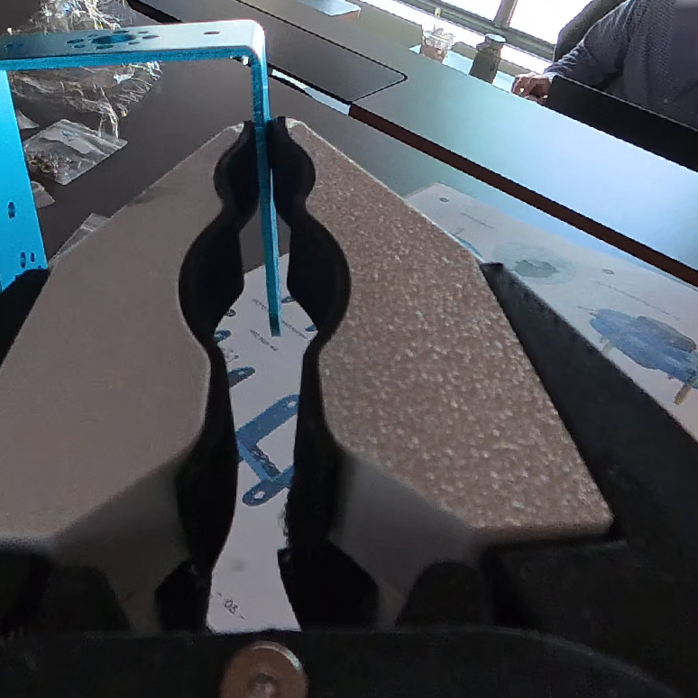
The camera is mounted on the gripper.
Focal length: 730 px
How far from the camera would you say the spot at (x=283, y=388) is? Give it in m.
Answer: About 0.278 metres.
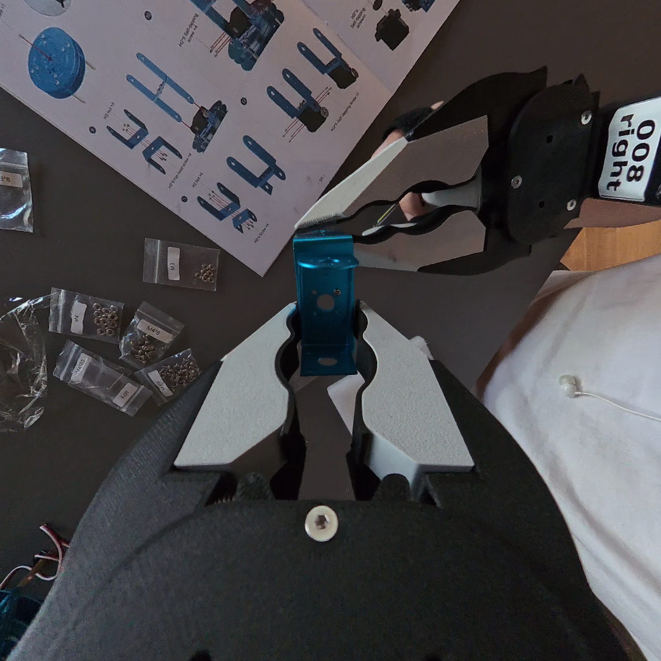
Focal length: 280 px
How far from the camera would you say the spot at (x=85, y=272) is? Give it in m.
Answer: About 0.252 metres.
